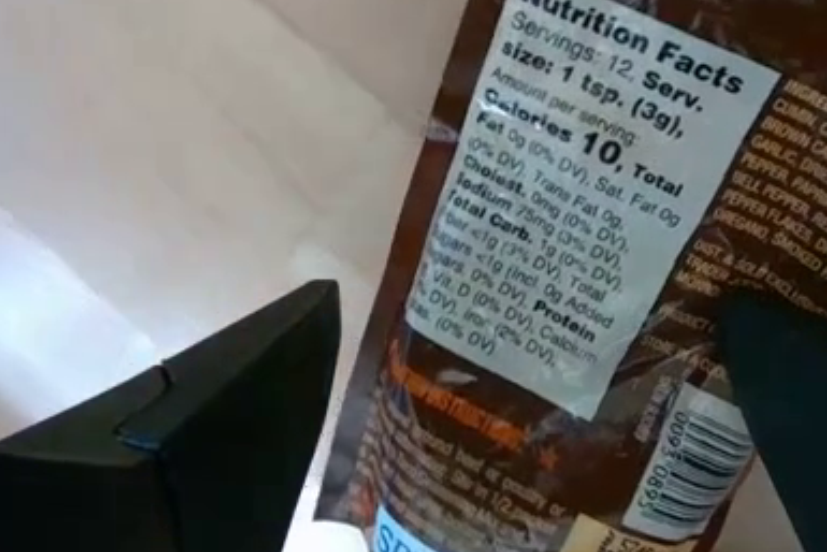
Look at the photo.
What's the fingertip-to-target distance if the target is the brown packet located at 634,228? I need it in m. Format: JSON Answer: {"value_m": 0.023}
